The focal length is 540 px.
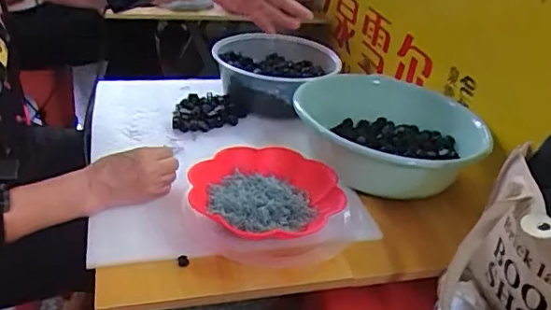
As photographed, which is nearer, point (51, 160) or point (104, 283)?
point (104, 283)

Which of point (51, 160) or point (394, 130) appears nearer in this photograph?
point (51, 160)

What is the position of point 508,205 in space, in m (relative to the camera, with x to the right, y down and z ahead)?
(0.242, 0.053, 0.556)

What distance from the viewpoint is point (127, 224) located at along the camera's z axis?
0.681 metres

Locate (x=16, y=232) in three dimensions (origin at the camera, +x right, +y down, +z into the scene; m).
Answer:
(-0.309, 0.092, 0.638)

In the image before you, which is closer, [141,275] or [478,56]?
[141,275]

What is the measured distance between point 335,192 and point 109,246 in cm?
29.6

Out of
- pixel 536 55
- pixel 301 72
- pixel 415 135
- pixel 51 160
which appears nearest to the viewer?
pixel 51 160

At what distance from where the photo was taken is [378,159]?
725 mm

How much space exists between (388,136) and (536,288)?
386 mm

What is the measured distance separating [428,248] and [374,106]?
0.320m

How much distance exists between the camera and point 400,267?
0.679m

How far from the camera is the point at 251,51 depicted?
1040mm

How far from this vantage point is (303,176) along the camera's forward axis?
0.763 m

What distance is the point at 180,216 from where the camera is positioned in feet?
2.213

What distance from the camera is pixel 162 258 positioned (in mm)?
652

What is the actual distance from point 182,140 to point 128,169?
0.599 feet

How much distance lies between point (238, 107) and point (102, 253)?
0.367 m

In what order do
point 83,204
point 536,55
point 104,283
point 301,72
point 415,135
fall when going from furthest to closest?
point 536,55, point 301,72, point 415,135, point 83,204, point 104,283

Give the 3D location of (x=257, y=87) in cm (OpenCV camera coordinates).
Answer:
(-3.1, -11.4, 90.5)

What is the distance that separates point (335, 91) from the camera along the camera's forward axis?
2.938ft

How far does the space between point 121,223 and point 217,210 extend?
0.125 meters

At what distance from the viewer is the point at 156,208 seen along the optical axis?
689mm
